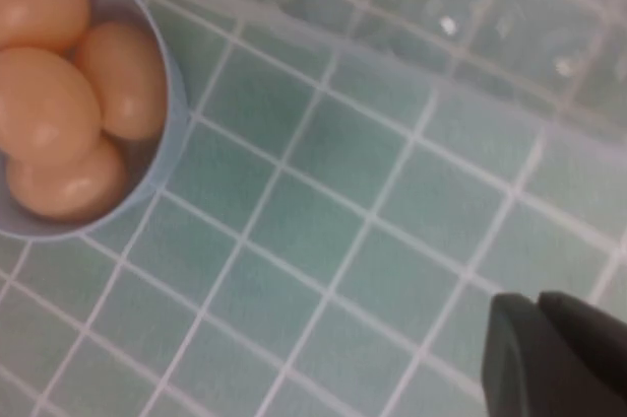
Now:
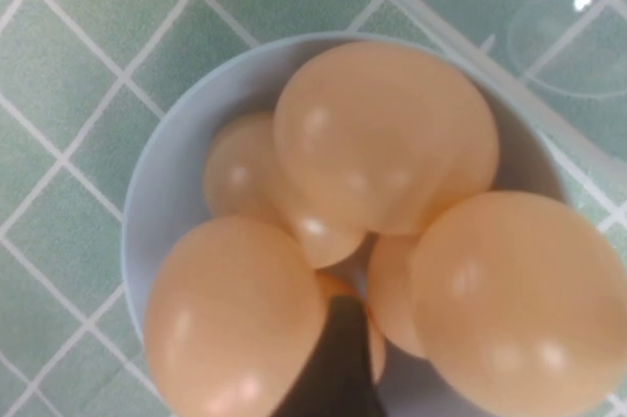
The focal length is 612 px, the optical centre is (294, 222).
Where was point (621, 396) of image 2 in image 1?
[277, 156]
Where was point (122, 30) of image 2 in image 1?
out of view
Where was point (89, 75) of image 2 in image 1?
out of view
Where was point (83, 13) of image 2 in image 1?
out of view
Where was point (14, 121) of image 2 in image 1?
out of view
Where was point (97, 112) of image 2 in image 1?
out of view
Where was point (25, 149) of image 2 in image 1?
out of view
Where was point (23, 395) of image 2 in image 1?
out of view
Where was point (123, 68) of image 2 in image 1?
out of view
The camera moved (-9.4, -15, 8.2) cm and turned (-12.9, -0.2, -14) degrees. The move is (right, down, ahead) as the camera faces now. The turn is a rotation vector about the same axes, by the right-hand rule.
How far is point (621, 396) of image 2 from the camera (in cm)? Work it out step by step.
Match in image 1: (277, 156)
Lens distortion: small
Corrected for the turn = (277, 156) rotated by (12.9, 0.2, 14) degrees = (313, 10)
Disparity in y = 10 - 396 = -386 px
Pixels from centre = 10 - 222 = -212 px
Depth = (focal length * move down - pixels from centre * move ahead) / disparity = (612 * (-15) - (-212) * 8.2) / (-386) = (-9180 - (-1738.4)) / (-386) = -7441.6 / (-386) = 19.3 cm
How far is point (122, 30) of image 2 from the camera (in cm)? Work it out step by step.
Match in image 1: out of view, so can't triangulate
Estimated depth ≈ 21.4 cm
